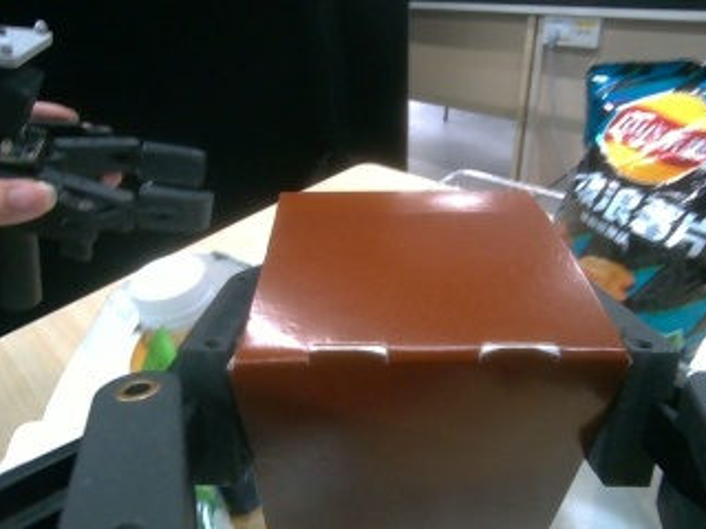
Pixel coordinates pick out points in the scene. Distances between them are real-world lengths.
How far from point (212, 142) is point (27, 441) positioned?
49.67 inches

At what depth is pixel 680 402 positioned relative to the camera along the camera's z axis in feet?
0.220

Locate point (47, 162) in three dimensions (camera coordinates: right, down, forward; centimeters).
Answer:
(-17.5, -5.9, 27.4)

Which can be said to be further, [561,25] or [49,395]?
[561,25]

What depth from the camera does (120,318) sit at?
0.966 feet

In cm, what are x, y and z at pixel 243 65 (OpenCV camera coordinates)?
(-30.3, -55.6, 133.7)

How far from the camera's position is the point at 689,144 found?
27.4 cm

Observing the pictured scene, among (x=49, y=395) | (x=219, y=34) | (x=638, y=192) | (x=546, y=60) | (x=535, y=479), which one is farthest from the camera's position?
(x=546, y=60)

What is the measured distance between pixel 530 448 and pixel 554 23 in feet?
5.465

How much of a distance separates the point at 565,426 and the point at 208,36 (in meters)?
1.389

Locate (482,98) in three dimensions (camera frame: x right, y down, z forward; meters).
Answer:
(0.468, -0.604, 1.732)

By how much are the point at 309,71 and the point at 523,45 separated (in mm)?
693

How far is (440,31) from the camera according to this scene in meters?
1.724

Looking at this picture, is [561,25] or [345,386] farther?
[561,25]

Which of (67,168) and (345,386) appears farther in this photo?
(67,168)

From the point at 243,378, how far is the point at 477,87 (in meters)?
1.836

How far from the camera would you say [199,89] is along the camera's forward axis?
50.51 inches

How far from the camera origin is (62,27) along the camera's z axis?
3.404 ft

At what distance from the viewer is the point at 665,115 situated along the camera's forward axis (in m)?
0.285

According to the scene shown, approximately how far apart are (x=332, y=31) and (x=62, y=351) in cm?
124.3

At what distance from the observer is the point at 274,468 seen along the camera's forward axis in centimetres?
7.9

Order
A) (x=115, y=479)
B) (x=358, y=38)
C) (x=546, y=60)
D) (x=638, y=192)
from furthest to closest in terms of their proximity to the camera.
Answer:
1. (x=546, y=60)
2. (x=358, y=38)
3. (x=638, y=192)
4. (x=115, y=479)

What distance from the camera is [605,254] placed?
11.96 inches
